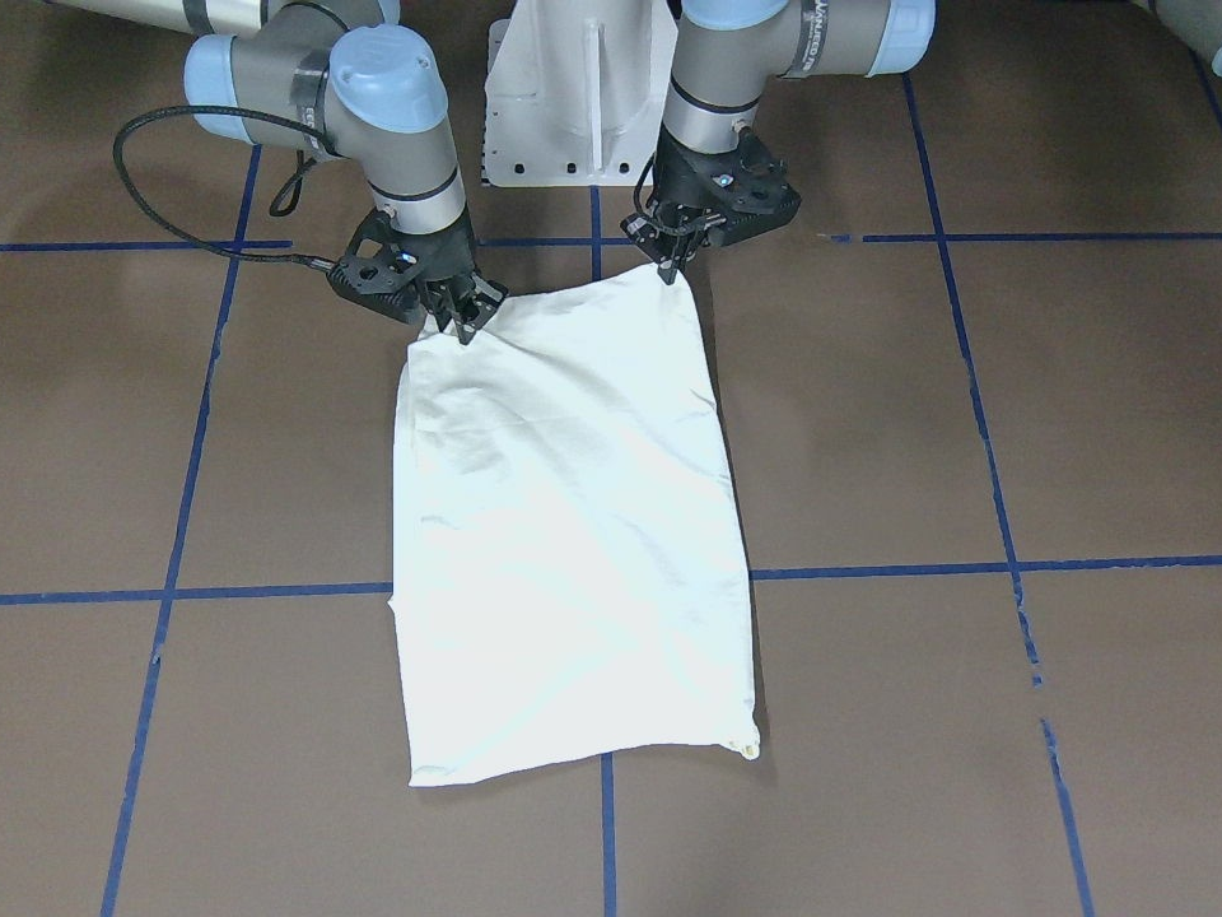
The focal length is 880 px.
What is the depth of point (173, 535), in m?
0.833
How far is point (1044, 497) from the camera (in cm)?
88.7
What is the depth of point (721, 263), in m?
1.000
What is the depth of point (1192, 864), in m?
0.751
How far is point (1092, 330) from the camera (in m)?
0.979
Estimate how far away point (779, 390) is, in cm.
92.4
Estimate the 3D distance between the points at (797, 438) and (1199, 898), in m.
0.529
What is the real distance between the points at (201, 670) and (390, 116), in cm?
50.4
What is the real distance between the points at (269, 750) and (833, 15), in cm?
74.6
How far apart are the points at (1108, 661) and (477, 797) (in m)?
0.585
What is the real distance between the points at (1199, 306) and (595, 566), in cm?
75.6
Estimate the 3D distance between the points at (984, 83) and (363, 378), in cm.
85.8
